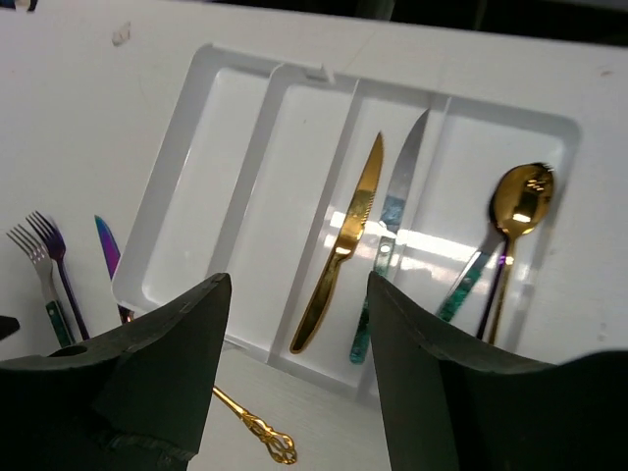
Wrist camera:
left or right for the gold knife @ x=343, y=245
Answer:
I'd say right.
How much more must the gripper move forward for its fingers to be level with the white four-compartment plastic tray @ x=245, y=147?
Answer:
It's 9.5 inches.
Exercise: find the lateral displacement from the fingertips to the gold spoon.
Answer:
About 6.6 inches to the right, I think.
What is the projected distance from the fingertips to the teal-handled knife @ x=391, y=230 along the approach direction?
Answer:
I'd say 5.7 inches.
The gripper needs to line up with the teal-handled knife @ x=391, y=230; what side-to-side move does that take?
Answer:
From here, 2.9 inches to the right.
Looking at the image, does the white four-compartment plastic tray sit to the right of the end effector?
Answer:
no
